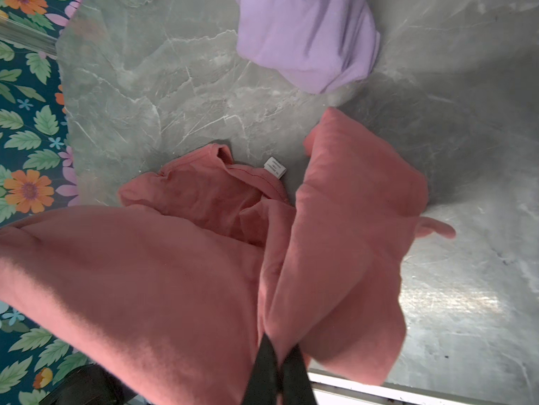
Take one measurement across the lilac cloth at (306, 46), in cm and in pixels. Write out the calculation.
True size ≈ 13.0 cm
Opposite edges: (237, 46), (378, 46)
Size in pixels = 378 - 237 = 141 px
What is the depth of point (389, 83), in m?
0.224
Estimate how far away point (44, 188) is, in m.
0.621
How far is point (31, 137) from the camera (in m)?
0.616
